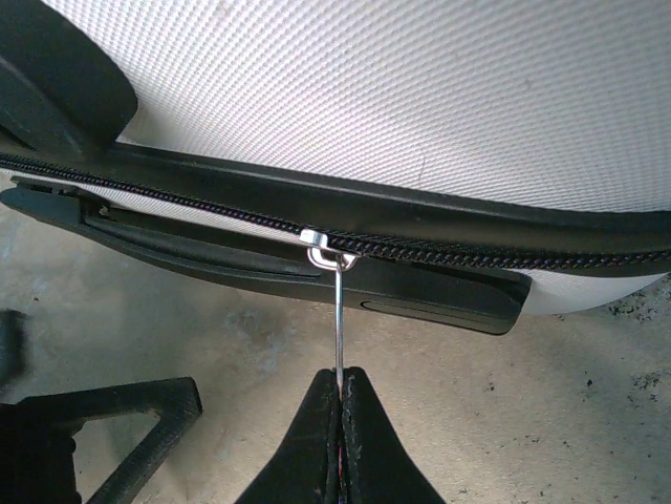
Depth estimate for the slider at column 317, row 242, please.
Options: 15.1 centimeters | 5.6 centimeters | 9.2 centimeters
9.2 centimeters

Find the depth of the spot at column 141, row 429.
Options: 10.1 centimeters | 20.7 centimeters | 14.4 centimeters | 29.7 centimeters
20.7 centimeters

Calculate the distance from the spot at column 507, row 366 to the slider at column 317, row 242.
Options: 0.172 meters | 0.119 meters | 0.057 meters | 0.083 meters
0.119 meters

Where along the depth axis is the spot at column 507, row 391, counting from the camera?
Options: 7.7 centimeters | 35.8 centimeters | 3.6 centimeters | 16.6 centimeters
16.6 centimeters

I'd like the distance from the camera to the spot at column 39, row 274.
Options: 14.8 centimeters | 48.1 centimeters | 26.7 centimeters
26.7 centimeters

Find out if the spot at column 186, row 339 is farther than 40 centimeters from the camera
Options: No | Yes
No

